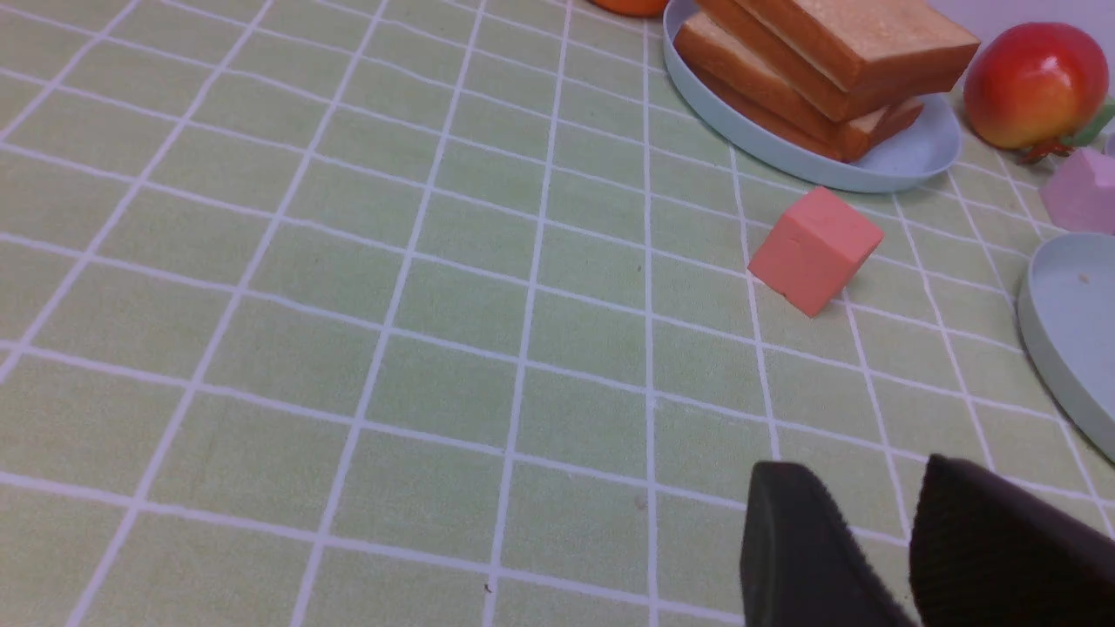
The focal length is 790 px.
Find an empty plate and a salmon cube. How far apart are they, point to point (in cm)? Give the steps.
Empty plate: pixel (1071, 323), depth ≈ 42.2 cm
Salmon cube: pixel (817, 248), depth ≈ 33.4 cm
Gap in the image plane ≈ 16.6 cm
Depth gap = 42.2 - 33.4 = 8.8 cm
Total distance = √(gap in the image plane² + depth gap²) = √(16.6² + 8.8²) = 18.8 cm
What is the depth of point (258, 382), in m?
0.244
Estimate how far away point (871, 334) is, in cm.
36.3
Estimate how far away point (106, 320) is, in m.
0.242
